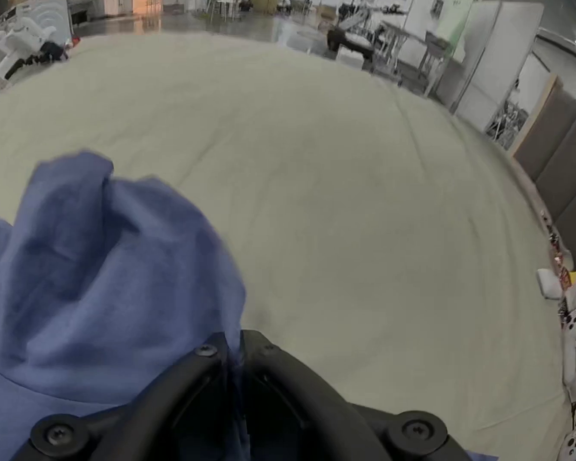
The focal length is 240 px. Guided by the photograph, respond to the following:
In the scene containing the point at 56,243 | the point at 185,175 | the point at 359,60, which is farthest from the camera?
the point at 359,60

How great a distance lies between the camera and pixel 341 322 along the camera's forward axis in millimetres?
146

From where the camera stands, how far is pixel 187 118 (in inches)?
9.16

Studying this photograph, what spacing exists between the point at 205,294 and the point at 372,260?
4.89 inches

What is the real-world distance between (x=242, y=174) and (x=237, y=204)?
0.03 m

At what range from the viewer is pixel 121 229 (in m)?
0.13

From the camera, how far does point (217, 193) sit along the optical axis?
17.9cm

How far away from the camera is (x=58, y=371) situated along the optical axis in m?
0.08

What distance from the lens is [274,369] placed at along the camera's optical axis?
2.82 inches

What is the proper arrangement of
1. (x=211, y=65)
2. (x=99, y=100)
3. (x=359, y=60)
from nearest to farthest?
(x=99, y=100)
(x=211, y=65)
(x=359, y=60)

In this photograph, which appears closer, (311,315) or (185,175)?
(311,315)

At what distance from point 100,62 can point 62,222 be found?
0.47 metres

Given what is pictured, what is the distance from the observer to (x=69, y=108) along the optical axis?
0.678 feet

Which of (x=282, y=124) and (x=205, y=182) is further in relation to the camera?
(x=282, y=124)

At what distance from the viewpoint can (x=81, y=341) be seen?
0.289 feet

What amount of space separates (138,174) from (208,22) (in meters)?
4.96

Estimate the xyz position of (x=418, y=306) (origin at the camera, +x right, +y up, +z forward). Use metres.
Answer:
(0.102, -0.057, 0.168)

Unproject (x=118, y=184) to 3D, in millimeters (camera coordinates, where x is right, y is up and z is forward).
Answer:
(-115, 32, 138)

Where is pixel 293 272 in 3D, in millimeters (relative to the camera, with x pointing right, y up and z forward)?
(4, -27, 158)

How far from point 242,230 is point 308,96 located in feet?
0.91

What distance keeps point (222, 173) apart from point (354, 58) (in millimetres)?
3137

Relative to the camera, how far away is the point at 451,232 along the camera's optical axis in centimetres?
23.4

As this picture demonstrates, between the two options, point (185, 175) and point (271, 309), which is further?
point (185, 175)
